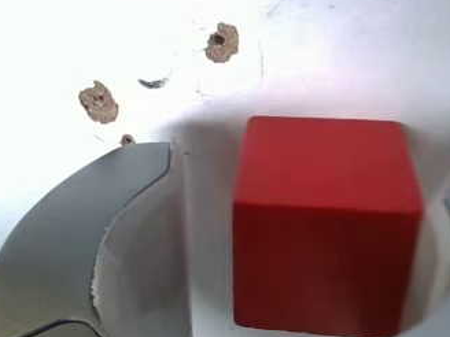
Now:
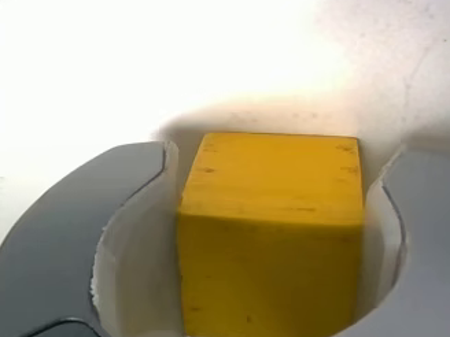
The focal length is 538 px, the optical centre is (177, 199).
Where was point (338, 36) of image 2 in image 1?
out of view
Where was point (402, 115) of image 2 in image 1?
out of view
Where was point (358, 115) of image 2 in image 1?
out of view
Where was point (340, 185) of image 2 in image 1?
out of view
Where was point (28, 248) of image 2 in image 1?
on the gripper
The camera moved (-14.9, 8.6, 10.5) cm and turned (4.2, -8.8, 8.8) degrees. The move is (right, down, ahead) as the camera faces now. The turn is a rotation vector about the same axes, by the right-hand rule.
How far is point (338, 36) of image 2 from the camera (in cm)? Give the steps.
Same point in image 1: out of view, so can't triangulate
Depth by eye: about 12.5 cm
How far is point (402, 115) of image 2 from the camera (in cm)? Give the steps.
Same point in image 1: out of view, so can't triangulate
Depth by eye: about 13.2 cm
